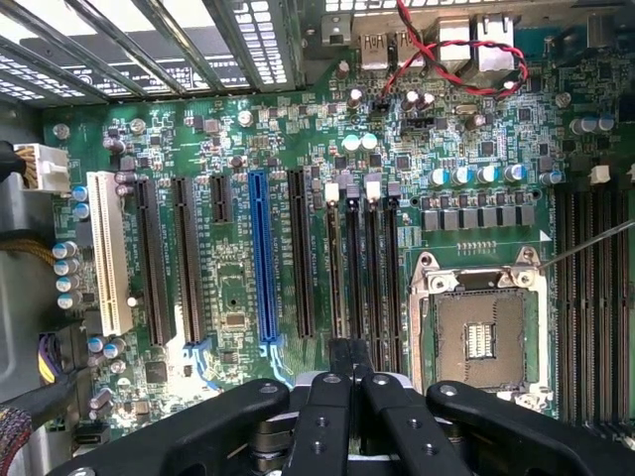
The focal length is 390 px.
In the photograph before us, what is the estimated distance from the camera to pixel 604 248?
0.695 ft

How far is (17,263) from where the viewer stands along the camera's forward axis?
0.196 metres

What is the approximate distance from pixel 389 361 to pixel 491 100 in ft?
0.499

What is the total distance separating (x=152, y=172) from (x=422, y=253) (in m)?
0.154

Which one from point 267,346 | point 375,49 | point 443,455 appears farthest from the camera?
point 267,346

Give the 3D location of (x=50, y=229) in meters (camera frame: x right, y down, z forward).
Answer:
(-0.147, -0.007, 0.212)

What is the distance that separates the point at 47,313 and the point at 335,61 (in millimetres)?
208

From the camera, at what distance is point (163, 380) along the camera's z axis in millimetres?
221

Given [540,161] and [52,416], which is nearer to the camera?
[52,416]

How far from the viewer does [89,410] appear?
0.704ft

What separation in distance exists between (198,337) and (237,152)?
0.337 feet

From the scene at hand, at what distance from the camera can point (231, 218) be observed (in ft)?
0.698

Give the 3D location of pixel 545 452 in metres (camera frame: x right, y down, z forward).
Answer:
(0.047, 0.043, 0.080)

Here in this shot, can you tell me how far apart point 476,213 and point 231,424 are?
0.553 ft

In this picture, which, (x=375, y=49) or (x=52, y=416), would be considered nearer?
(x=52, y=416)

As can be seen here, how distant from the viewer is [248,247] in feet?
0.708

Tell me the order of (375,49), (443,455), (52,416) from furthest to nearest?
(375,49) → (52,416) → (443,455)

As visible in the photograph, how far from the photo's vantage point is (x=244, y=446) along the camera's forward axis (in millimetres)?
97

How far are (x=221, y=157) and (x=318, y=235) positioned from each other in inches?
2.67

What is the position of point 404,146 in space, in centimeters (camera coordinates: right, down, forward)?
(4.7, -5.2, 21.0)

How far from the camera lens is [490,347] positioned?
0.712 feet

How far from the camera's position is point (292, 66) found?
179 millimetres
